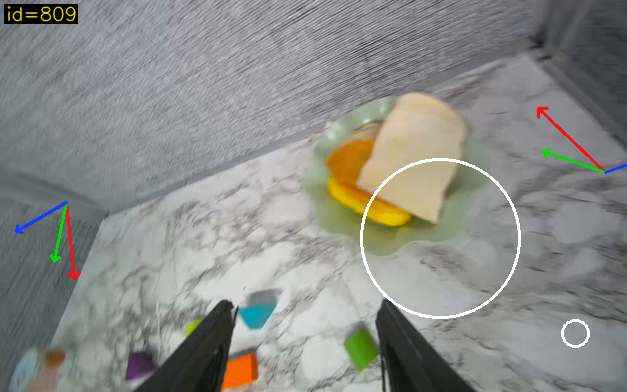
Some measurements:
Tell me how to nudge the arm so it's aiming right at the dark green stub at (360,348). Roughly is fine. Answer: Getting the TCP in line with the dark green stub at (360,348) takes 62 millimetres to the right and 183 millimetres down.
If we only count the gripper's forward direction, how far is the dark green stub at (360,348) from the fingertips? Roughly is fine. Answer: Along where the gripper points, the separation between its tips and the dark green stub at (360,348) is 94 millimetres.
